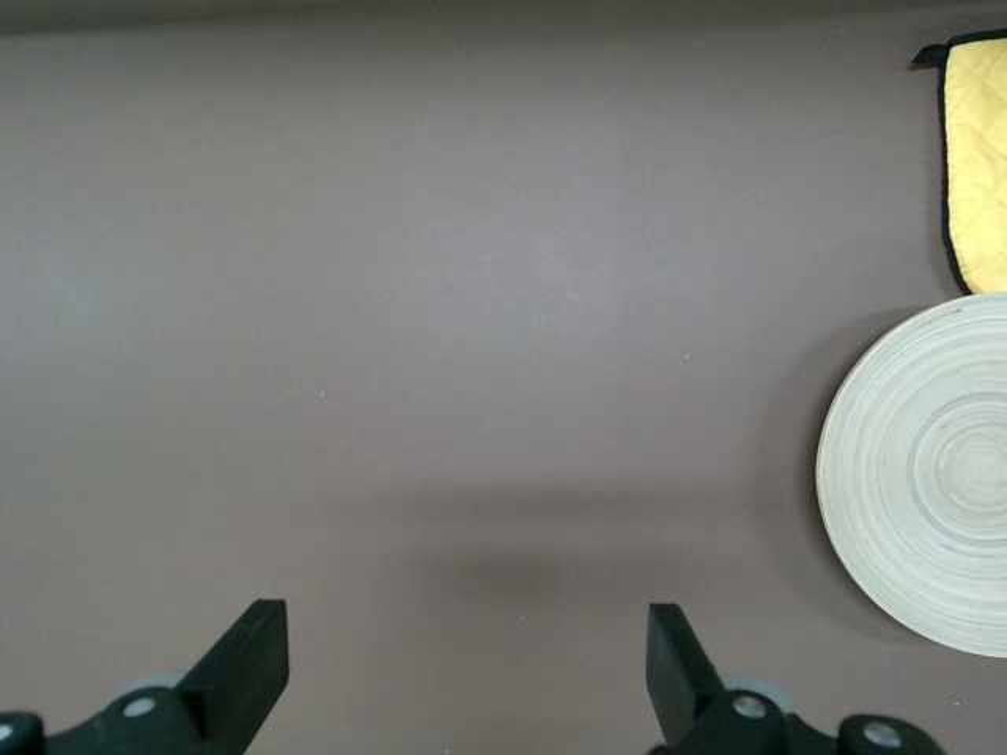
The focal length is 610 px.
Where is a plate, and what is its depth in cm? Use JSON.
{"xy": [910, 472], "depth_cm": 51.7}
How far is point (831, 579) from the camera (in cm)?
53.9
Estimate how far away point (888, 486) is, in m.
0.52
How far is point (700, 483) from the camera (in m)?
0.55
